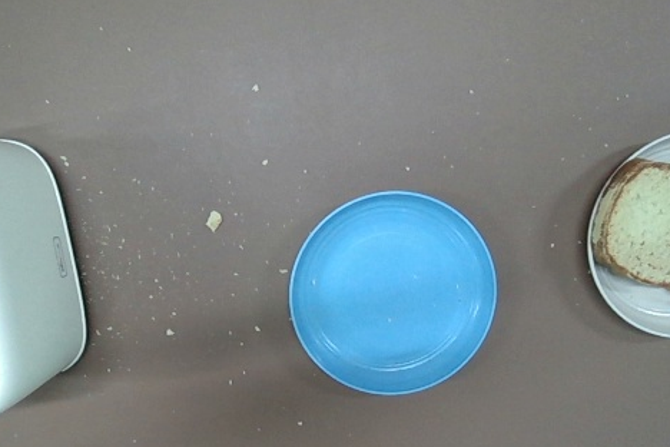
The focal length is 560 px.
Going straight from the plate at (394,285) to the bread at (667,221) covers 25.8 cm.
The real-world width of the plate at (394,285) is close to 19.9 cm.
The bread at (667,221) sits 51.1 cm from the camera.
